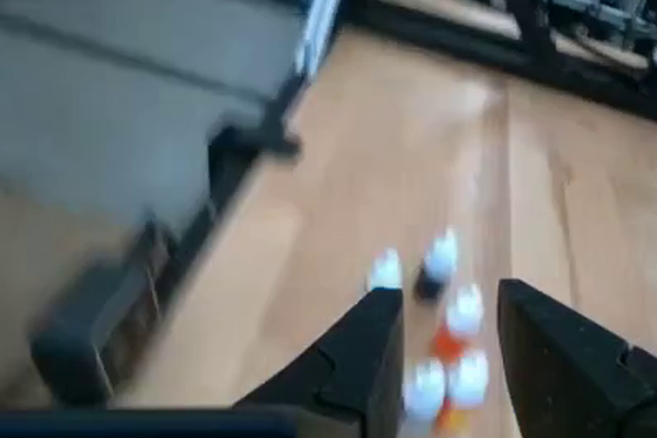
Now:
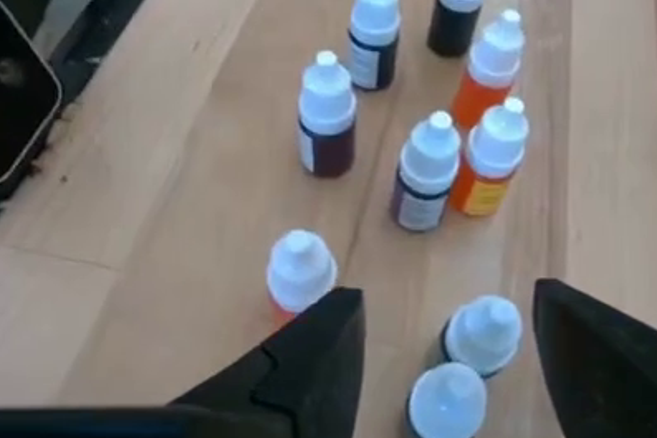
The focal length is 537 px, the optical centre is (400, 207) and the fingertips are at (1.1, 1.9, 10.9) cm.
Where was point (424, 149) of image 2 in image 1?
[424, 390]
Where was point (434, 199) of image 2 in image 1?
[425, 420]
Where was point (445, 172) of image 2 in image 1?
[434, 404]
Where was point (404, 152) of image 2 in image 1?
[405, 386]
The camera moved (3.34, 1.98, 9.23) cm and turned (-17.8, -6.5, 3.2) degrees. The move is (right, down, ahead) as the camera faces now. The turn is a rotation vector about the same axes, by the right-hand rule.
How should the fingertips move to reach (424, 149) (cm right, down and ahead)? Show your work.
Match in image 1: (424, 390)
Lens distortion: small
With the camera's turn undone = (424, 390) rotated by (17.8, 6.5, -3.2) degrees = (488, 214)
Shift in y = 214 - 149 = 65 px
Pixels from centre = 214 - 207 = 7 px
Depth = (focal length * move down - pixels from centre * move ahead) / shift = (537 * 1.98 - 7 * 9.23) / 65 = (1063.26 - 64.61) / 65 = 998.65 / 65 = 15.4 cm
Right of the camera = (x - centre x) * depth / focal length = (424 - 400) * 15.4 / 537 = 0.7 cm
Down from the camera = (y - centre y) * depth / focal length = (149 - 207) * 15.4 / 537 = -1.7 cm
From the fingertips = (right, down, depth) - fingertips = (0.7, -1.7, 15.4) - (1.1, 1.9, 10.9) = (-0.4, -3.6, 4.5) cm
Between the fingers? no
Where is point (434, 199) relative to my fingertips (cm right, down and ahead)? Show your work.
Match in image 1: (425, 420)
Lens distortion: small
With the camera's turn undone = (425, 420) rotated by (17.8, 6.5, -3.2) degrees = (490, 241)
Shift in x = 490 - 434 = 56 px
Pixels from centre = 490 - 400 = 90 px
Depth = (focal length * move right - pixels from centre * move ahead) / shift = (537 * 3.34 - 90 * 9.23) / 56 = (1793.58 - 830.7) / 56 = 962.88 / 56 = 17.2 cm
Right of the camera = (x - centre x) * depth / focal length = (434 - 400) * 17.2 / 537 = 1.1 cm
Down from the camera = (y - centre y) * depth / focal length = (199 - 207) * 17.2 / 537 = -0.3 cm
From the fingertips = (right, down, depth) - fingertips = (1.1, -0.3, 17.2) - (1.1, 1.9, 10.9) = (0.0, -2.2, 6.3) cm
Between the fingers? no
